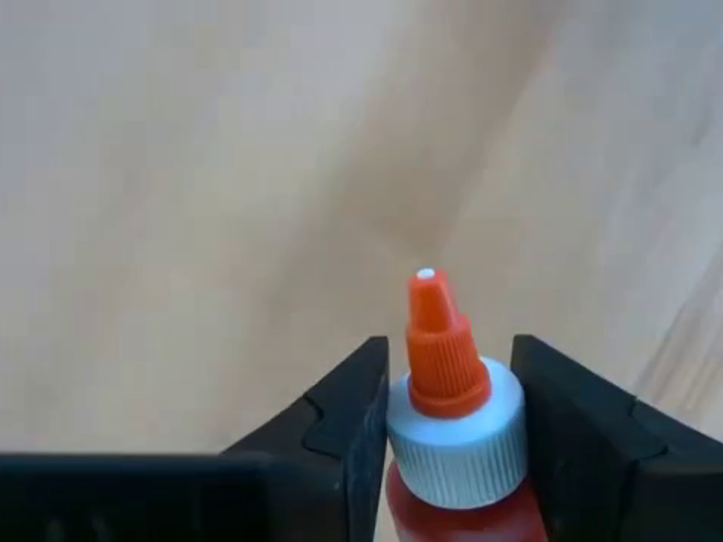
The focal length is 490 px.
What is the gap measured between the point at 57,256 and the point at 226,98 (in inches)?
3.01

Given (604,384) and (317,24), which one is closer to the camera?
(604,384)

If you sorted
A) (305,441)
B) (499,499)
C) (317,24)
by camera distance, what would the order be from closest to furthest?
1. (305,441)
2. (499,499)
3. (317,24)

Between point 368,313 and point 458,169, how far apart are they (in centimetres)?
5.8

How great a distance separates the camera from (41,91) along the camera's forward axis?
15.7cm

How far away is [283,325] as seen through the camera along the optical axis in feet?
0.561

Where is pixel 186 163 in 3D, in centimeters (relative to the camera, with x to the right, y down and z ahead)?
(-5.7, -3.5, 16.2)

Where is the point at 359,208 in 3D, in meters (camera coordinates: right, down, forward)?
(0.000, -0.021, 0.165)

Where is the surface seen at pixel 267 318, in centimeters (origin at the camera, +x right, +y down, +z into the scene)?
(-3.2, 1.6, 17.1)

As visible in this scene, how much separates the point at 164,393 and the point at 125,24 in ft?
0.396

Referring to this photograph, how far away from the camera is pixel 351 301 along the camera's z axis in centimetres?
17.0

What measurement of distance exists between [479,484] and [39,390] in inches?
6.24

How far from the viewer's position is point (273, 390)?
0.175m

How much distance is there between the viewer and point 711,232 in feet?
0.555

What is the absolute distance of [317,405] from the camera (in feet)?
0.239

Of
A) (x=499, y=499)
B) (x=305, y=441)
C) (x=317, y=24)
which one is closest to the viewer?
(x=305, y=441)

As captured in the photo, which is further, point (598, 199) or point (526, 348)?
point (598, 199)

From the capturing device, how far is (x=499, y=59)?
158 mm

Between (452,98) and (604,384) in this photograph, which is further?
(452,98)

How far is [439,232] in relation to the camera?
0.167m

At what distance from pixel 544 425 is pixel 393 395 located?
0.028m

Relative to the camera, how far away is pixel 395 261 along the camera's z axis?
0.168 m

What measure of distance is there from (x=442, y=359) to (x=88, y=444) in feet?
0.496
